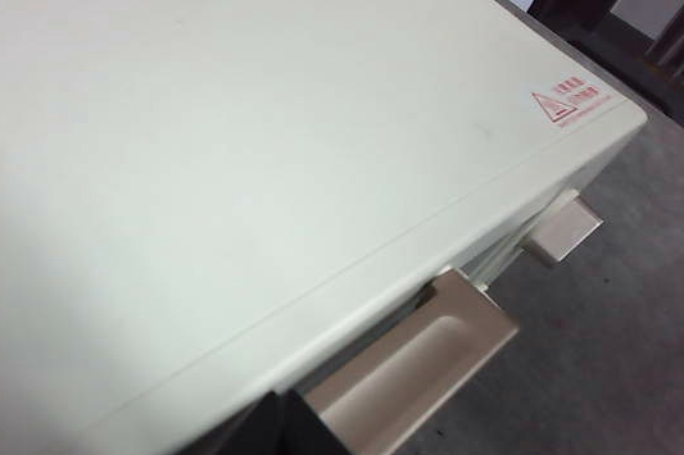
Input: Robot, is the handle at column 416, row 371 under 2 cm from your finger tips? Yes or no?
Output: No
